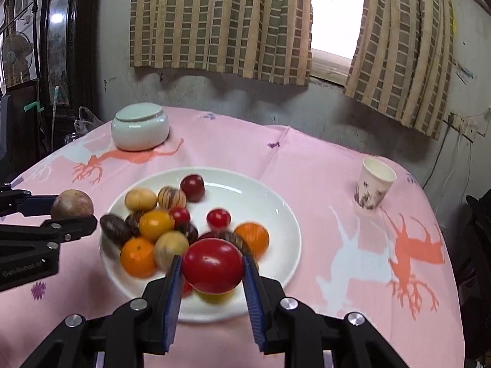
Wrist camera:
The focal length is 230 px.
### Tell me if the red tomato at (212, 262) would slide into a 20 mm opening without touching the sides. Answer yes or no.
no

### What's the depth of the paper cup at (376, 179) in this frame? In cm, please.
The paper cup at (376, 179) sits about 30 cm away.

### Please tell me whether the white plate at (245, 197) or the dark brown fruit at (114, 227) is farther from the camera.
Farther: the white plate

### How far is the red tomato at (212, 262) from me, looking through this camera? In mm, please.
That's 106 mm.

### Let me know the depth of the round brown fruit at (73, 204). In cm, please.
16 cm.

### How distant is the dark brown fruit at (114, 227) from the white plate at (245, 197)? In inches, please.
approx 8 in

